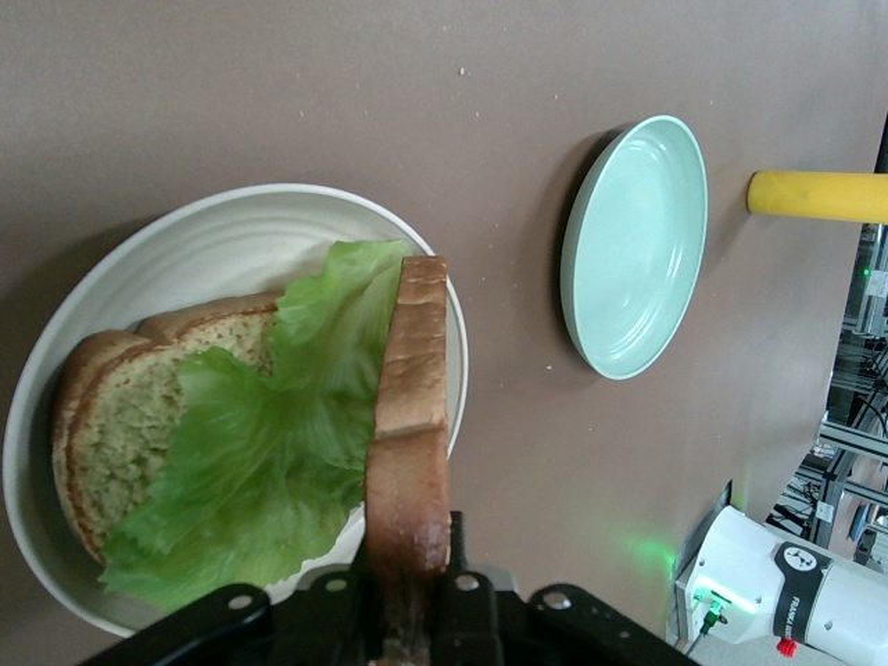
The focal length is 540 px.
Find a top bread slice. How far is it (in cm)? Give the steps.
Pixel: (411, 416)
Edges: (366, 460), (447, 460)
Apparent size = 447 - 366 = 81 px
Actual size: about 2.0 cm
Depth = focal length * actual size / apparent size = 540 * 2.0 / 81 = 13.3 cm
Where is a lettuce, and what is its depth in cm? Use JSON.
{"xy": [264, 458], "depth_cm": 21.2}
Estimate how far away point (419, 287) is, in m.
0.198
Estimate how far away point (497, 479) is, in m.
0.394
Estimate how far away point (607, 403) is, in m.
0.486
